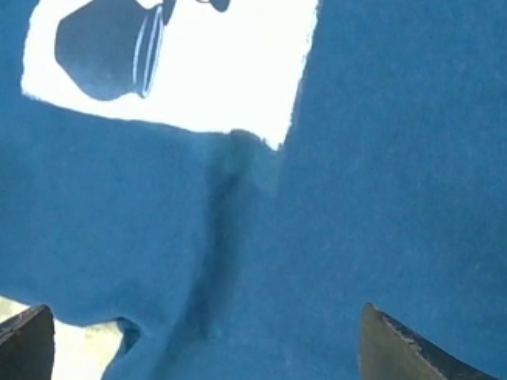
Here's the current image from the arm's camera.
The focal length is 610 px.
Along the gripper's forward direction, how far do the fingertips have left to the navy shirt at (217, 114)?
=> around 6 inches
